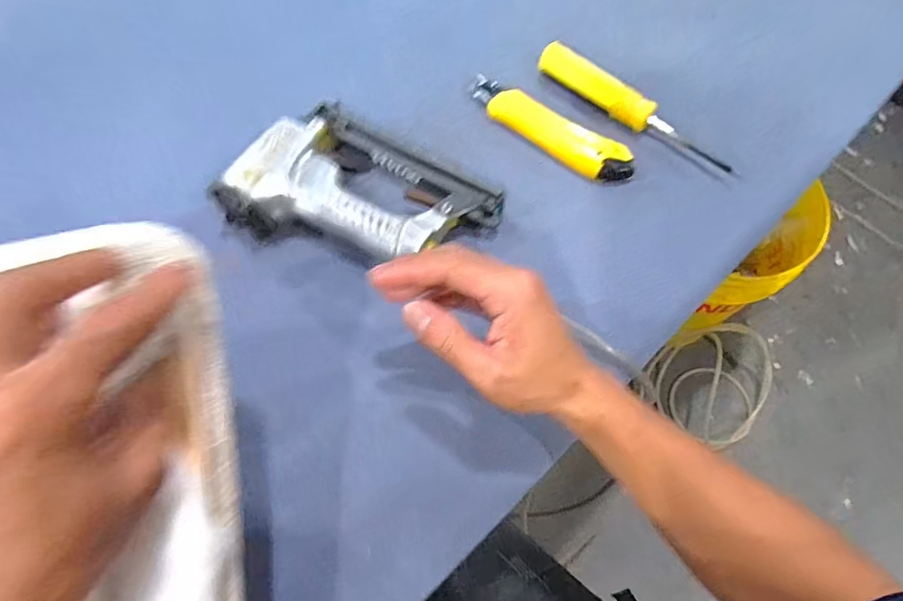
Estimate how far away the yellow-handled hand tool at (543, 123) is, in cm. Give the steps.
Edge pixels: (471, 90), (632, 175)
True span across the line of sight ≈ 15.9 cm
Span in pixels = √((632 - 471)² + (175 - 90)²) = 182 px
Focal length ≈ 480 px
Depth = focal length · true span / span in pixels = 480 · 15.9 / 182 = 41.9 cm
